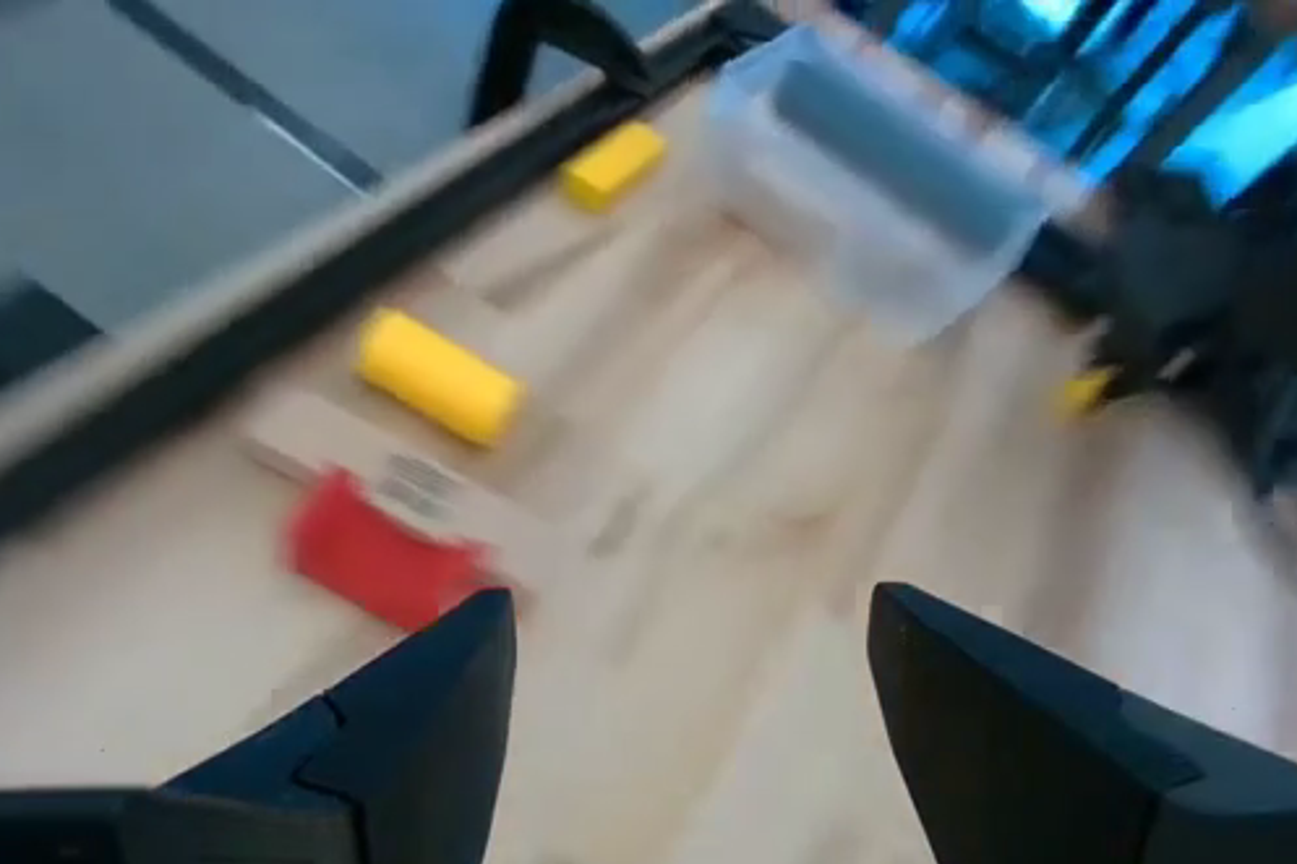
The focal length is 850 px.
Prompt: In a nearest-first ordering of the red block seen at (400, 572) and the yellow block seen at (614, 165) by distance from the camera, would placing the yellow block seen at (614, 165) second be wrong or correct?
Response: Correct.

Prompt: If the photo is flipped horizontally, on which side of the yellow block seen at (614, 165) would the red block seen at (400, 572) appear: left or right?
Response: Right.

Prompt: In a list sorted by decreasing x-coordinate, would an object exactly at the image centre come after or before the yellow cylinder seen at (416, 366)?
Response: Before.

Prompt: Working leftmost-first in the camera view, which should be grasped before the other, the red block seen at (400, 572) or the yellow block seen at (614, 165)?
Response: The red block.

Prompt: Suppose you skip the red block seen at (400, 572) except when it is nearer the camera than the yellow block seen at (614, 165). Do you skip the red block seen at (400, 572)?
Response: No.

